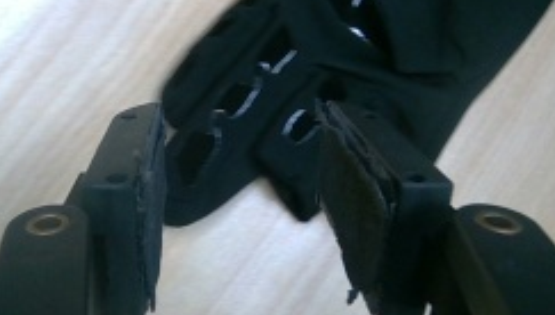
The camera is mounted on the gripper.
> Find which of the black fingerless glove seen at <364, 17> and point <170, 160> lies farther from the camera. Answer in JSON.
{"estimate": "black fingerless glove seen at <364, 17>"}
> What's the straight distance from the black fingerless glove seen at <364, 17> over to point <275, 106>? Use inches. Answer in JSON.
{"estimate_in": 2.0}
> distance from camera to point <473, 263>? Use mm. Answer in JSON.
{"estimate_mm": 71}
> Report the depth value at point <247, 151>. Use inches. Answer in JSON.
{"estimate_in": 6.6}
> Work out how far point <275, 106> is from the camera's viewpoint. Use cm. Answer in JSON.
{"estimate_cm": 17.3}
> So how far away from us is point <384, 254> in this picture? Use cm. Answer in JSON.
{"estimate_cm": 8.4}
